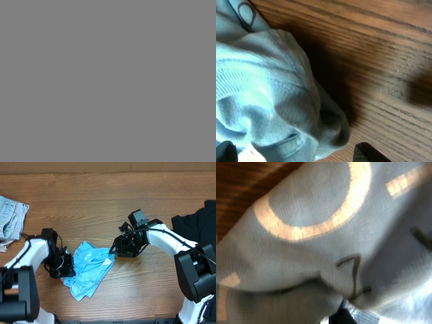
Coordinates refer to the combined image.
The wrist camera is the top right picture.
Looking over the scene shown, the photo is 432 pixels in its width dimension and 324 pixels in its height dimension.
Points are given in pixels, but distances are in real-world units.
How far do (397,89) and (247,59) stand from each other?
2.63 inches

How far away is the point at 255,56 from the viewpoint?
10.3 centimetres

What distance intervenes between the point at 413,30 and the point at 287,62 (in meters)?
0.052

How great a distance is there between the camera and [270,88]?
0.104 meters

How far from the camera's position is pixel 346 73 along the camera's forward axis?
120 mm

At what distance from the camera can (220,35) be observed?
0.400ft

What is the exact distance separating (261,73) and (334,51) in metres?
0.037

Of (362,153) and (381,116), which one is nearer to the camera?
(362,153)

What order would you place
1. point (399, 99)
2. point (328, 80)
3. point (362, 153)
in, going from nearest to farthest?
point (362, 153) → point (399, 99) → point (328, 80)

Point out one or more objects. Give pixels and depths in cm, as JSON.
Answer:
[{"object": "shirt", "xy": [230, 82], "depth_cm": 10.6}]

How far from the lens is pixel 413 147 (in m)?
0.118

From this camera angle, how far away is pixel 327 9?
10.7 centimetres

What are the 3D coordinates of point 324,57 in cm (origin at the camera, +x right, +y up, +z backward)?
(0.0, 1.2, -12.3)

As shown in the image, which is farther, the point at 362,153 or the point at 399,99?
the point at 399,99

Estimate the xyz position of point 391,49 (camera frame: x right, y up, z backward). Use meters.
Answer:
(0.027, 0.013, -0.100)

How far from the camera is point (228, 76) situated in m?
0.106

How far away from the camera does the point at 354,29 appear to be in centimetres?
10.5

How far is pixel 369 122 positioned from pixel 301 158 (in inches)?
1.52
